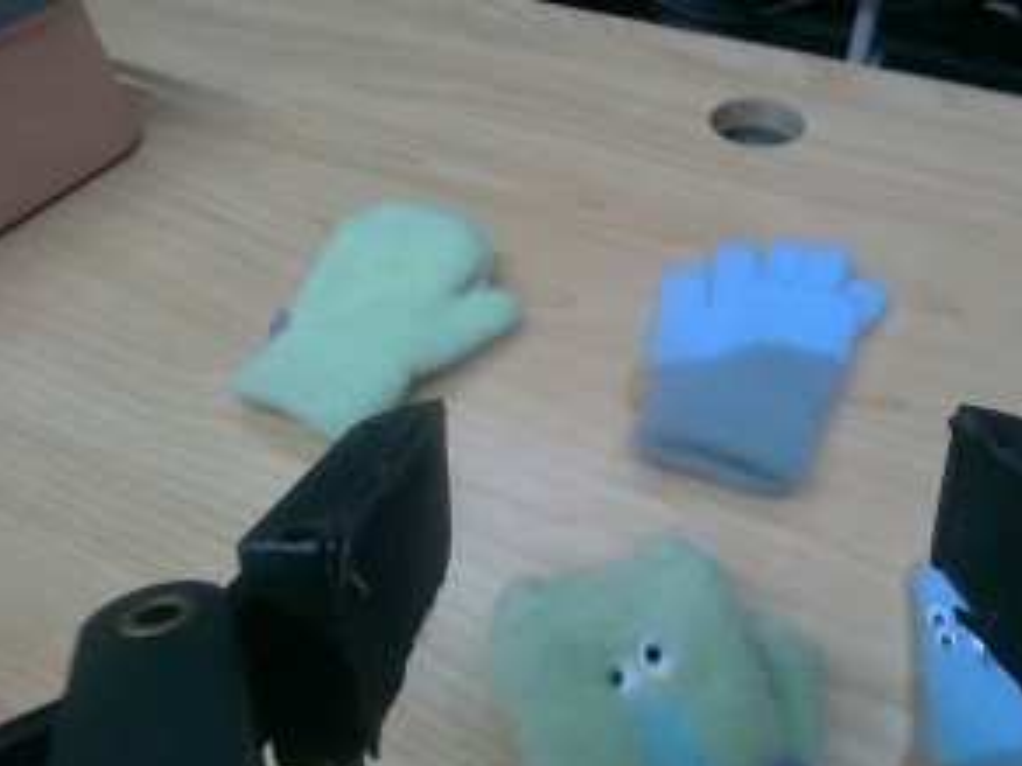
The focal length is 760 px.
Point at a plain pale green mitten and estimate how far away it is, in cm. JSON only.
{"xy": [400, 309], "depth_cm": 28.1}
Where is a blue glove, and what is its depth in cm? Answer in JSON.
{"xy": [764, 316], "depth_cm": 29.1}
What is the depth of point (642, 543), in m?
0.241
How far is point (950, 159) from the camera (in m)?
0.379
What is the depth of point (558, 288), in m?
0.318
